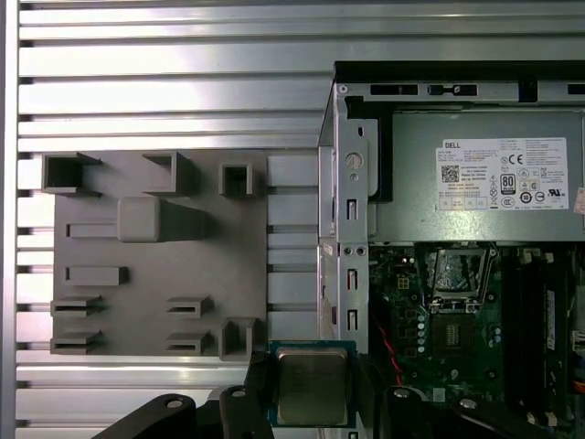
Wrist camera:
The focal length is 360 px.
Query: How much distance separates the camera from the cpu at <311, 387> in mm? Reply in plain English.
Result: That's 150 mm.
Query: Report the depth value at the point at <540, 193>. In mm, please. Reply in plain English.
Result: Its depth is about 211 mm.
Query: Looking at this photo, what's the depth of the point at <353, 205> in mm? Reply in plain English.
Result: Close to 197 mm.
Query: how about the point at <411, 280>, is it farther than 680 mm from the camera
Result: no
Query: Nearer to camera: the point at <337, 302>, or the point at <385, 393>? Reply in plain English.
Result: I'd say the point at <385, 393>.
